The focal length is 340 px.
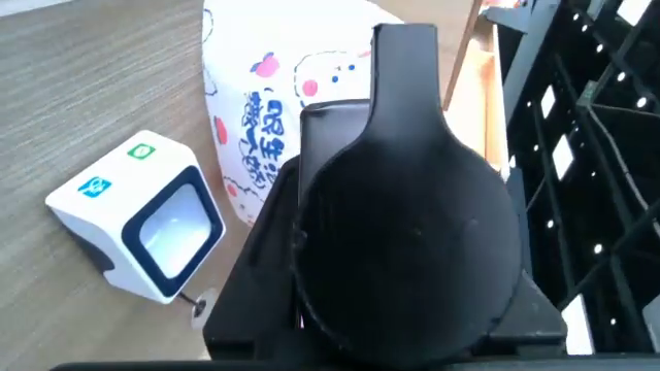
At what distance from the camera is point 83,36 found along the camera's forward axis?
8.76 inches

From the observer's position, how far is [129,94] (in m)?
0.268

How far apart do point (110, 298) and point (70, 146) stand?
5.97 inches

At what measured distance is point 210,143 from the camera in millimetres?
385

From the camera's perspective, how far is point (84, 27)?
0.725 ft

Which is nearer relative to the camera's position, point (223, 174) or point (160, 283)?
point (160, 283)

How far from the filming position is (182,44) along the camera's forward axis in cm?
30.4

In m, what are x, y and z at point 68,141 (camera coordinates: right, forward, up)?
(-0.180, 0.233, 0.031)

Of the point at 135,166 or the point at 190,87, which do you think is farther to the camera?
the point at 190,87

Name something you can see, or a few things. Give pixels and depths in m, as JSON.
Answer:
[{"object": "pack", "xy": [270, 91], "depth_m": 0.297}, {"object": "scanner", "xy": [144, 223], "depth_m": 0.245}]

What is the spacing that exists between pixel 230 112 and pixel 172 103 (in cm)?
5.2

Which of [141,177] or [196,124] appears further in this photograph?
[196,124]

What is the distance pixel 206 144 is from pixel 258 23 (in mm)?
143

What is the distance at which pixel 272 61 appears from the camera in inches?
11.87

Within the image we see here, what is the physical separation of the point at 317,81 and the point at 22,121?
0.643 ft

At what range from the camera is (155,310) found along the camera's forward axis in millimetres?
378

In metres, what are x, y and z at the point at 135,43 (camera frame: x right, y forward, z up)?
(-0.149, 0.260, 0.110)

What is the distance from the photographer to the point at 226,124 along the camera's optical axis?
1.115ft
